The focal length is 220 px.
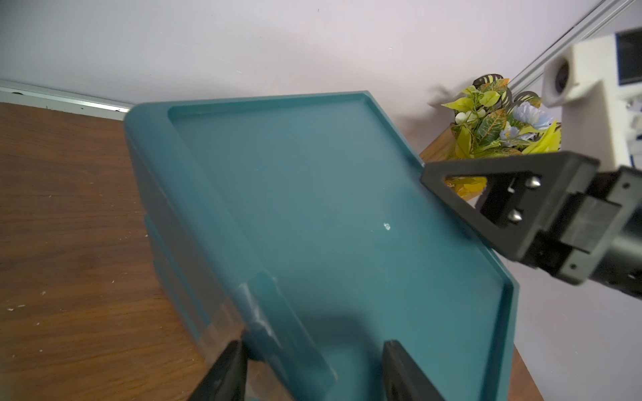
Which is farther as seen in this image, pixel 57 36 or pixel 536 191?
pixel 57 36

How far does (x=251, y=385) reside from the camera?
8.2 centimetres

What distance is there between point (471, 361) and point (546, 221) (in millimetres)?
90

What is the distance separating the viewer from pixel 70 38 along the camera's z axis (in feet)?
0.847

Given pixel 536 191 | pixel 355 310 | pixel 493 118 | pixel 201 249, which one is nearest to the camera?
pixel 201 249

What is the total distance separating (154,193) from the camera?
95mm

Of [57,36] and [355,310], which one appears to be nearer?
[355,310]

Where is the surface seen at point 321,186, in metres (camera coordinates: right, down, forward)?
(0.000, -0.013, 0.128)

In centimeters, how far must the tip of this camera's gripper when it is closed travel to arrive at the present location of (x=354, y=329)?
1.5

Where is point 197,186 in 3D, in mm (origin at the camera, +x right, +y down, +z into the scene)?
(-48, -9, 88)

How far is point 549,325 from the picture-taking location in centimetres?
54.8

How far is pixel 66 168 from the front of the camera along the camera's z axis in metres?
0.257

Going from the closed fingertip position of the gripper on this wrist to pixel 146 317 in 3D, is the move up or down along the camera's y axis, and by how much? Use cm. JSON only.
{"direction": "down", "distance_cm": 5.1}

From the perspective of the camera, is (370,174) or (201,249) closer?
(201,249)

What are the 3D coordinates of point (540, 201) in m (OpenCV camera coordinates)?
(0.132, -0.006, 0.134)

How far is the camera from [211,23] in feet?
0.935

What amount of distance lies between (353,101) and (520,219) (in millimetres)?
146

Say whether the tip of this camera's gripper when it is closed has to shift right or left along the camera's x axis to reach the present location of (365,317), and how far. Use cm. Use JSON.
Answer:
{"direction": "right", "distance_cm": 2.0}

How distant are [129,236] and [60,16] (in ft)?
0.759

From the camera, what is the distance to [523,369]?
20.59 inches

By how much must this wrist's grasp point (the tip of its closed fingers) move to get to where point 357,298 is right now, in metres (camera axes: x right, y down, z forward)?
(0.017, -0.012, 0.011)

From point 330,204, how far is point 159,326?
23.5 cm

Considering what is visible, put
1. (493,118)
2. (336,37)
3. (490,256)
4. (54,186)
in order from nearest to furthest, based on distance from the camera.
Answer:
(490,256), (54,186), (336,37), (493,118)

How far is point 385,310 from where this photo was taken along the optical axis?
0.111 m

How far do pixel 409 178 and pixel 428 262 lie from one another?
0.216 feet

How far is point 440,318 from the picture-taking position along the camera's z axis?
4.99 inches

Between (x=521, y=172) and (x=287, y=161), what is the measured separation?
14.7 cm
